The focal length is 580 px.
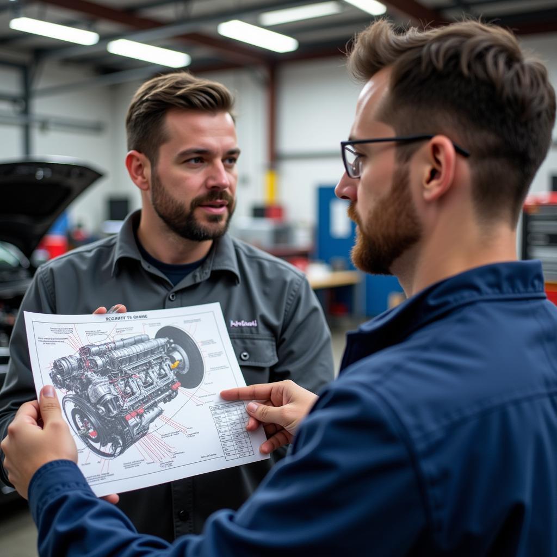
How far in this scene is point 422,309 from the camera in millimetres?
840

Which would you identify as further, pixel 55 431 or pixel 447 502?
pixel 55 431

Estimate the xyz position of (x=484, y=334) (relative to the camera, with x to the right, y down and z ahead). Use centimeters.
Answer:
(27, 7, 76)

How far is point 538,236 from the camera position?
9.41 feet

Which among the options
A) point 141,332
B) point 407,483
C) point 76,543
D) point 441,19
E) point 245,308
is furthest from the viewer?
point 441,19

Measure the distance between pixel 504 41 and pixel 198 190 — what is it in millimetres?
1060

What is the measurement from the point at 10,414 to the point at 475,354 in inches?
44.6

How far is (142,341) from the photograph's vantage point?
128cm

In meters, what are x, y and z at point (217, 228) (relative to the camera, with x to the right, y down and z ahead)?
(-0.18, -0.15, 1.72)

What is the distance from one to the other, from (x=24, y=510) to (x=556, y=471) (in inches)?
120

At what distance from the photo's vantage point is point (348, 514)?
68 cm

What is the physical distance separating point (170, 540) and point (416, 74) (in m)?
1.24

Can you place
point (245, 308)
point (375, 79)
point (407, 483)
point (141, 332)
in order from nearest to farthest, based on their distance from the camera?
point (407, 483), point (375, 79), point (141, 332), point (245, 308)

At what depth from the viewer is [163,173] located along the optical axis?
177 centimetres

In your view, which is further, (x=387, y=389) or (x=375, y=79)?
(x=375, y=79)

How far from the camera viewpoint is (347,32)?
30.3 feet

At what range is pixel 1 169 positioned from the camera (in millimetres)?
2666

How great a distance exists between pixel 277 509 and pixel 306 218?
9841mm

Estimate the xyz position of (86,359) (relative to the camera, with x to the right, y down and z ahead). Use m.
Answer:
(-0.40, 0.17, 1.21)

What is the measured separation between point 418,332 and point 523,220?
7.75 ft

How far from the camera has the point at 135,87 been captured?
12086mm

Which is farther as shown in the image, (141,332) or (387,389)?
(141,332)

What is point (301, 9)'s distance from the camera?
304 inches
